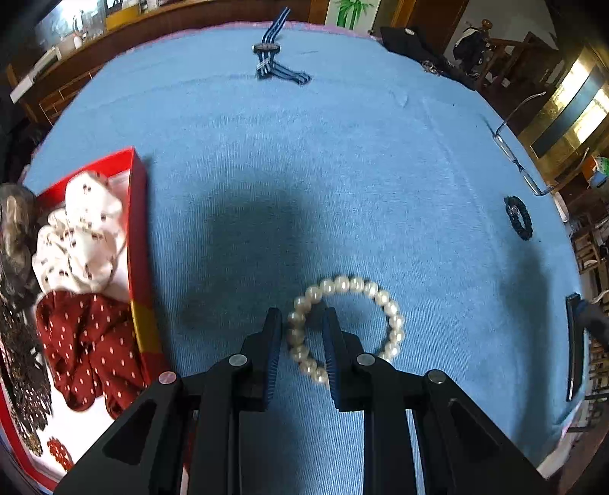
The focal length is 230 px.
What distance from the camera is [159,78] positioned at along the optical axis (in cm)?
21.0

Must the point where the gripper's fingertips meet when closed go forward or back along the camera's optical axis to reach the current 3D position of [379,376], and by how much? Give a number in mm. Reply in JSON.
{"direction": "back", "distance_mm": 62}

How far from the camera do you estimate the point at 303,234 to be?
150 millimetres

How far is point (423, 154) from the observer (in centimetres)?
19.9

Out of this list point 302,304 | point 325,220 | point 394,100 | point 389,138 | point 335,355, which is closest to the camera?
point 335,355

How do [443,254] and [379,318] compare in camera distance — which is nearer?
[379,318]

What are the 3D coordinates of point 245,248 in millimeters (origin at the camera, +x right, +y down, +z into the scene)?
(-35, -4, 142)

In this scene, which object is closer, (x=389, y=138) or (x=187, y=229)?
(x=187, y=229)

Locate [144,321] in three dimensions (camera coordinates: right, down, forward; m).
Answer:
(-0.084, 0.035, 0.100)

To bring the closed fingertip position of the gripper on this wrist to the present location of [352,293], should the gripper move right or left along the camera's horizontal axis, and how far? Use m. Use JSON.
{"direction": "right", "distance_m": 0.031}

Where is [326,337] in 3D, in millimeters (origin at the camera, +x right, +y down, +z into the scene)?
(11, 38, 102)

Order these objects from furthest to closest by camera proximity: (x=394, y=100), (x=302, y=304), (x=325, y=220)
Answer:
1. (x=394, y=100)
2. (x=325, y=220)
3. (x=302, y=304)

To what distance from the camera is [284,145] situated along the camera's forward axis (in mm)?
177

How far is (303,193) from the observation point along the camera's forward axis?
161 mm

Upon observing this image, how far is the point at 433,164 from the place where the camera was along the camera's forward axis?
0.20 m

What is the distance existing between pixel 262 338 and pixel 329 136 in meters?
0.17

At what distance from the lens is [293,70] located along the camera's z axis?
0.23 metres

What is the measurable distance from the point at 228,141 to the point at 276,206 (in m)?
0.08

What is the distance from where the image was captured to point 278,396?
113mm

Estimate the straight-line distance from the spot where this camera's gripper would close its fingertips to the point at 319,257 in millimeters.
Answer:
38

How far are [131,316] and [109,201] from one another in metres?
0.07

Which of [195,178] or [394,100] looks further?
[394,100]

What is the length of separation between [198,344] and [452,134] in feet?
1.14

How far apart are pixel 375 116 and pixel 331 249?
0.557 ft

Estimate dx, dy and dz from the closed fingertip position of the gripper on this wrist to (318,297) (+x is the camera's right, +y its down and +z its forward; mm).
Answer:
(9, -10, 4)

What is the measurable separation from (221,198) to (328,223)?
0.08 metres

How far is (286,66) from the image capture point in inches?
9.28
